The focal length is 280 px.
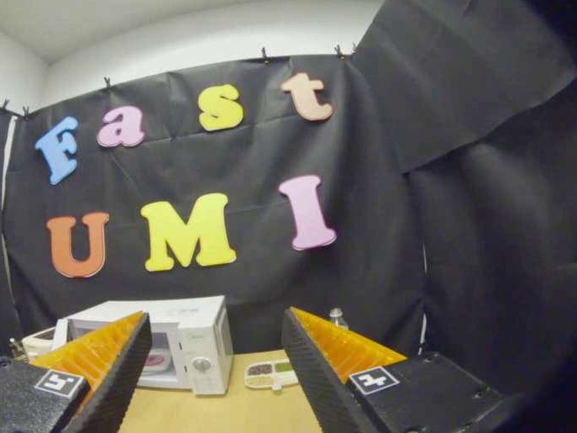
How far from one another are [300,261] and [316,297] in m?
0.16

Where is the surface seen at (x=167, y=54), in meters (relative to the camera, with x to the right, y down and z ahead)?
(-0.662, -1.154, 1.252)

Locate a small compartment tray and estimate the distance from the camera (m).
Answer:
(272, 373), 0.634 m

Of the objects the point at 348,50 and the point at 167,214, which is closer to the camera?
the point at 167,214

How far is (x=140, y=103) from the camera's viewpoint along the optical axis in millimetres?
972

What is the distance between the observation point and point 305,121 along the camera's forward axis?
1057 mm

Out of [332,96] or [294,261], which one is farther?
[332,96]

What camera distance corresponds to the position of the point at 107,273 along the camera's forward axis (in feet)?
2.75

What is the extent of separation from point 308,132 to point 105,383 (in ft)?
3.61

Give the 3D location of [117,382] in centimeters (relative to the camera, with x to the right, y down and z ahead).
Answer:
(-5.8, 7.6, 6.9)

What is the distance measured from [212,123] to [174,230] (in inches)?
20.74

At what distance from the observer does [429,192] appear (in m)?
0.88

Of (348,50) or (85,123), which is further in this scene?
(348,50)

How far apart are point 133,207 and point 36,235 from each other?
475mm

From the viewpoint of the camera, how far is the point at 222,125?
102.3 cm

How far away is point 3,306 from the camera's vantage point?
56.9 centimetres

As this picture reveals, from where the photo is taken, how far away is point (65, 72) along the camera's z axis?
1191 mm

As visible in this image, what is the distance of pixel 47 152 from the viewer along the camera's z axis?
31.05 inches
